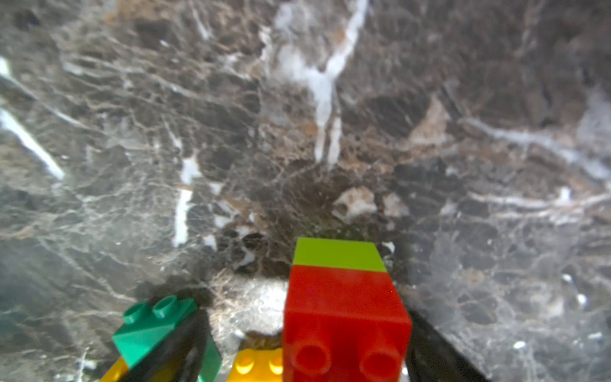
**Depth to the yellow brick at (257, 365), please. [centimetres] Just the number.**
10

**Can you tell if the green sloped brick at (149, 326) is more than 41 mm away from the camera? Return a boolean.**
true

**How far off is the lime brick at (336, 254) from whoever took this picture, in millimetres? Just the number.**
78

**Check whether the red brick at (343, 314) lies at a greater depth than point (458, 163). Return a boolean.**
false

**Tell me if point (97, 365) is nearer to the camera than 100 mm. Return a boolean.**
false

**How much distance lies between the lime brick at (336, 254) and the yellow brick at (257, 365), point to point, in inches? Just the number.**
3

